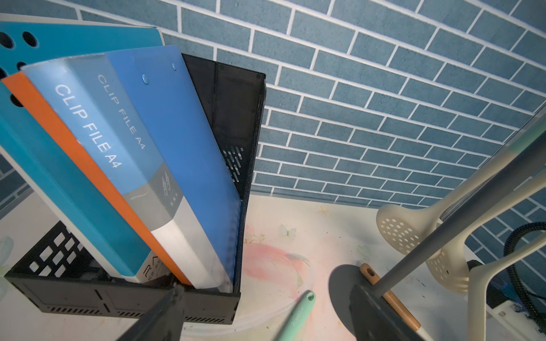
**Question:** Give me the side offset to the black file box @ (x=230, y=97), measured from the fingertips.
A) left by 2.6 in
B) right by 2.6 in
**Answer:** A)

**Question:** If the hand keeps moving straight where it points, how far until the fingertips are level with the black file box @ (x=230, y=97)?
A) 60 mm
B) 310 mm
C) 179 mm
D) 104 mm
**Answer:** B)

